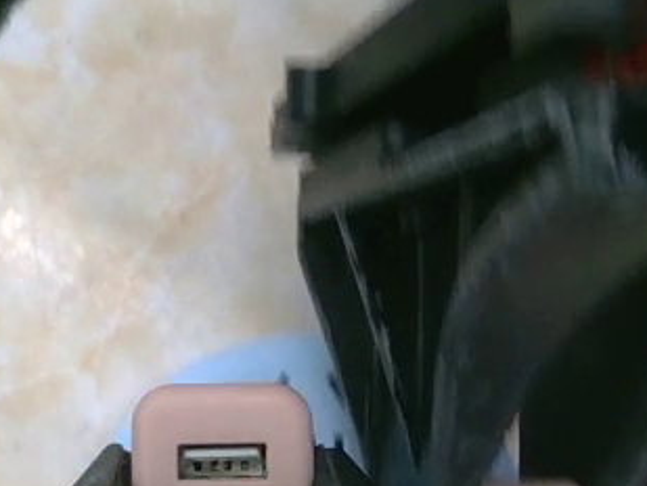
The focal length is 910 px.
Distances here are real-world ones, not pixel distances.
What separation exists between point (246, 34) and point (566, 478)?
0.460 ft

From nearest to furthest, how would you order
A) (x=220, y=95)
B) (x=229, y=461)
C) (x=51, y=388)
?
(x=229, y=461) → (x=51, y=388) → (x=220, y=95)

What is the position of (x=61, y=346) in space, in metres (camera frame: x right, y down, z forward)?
(-0.065, 0.026, 0.220)

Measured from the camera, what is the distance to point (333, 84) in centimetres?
15.9

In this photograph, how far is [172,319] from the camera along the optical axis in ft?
0.74

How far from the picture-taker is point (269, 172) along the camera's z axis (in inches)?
9.41

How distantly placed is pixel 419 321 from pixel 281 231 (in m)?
0.08

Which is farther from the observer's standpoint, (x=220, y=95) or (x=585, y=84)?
(x=220, y=95)

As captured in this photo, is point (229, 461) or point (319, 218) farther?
point (319, 218)

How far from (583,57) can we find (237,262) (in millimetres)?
142

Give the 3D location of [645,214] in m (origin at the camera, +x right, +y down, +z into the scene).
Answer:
(0.034, -0.003, 0.098)

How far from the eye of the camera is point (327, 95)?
0.16m

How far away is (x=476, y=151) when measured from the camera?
11.2 cm

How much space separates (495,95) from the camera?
13.1cm

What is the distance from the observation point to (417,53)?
129mm

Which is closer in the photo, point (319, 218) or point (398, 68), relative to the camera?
point (398, 68)

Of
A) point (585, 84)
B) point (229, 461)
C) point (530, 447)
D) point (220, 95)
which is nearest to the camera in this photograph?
point (585, 84)

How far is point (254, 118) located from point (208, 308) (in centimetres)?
5.1

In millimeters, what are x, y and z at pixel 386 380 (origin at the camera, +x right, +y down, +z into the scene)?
(12, 26, 172)

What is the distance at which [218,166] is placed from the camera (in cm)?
23.6

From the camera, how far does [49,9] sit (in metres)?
0.23

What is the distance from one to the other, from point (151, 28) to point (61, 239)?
6.0 cm

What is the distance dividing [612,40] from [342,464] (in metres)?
0.07
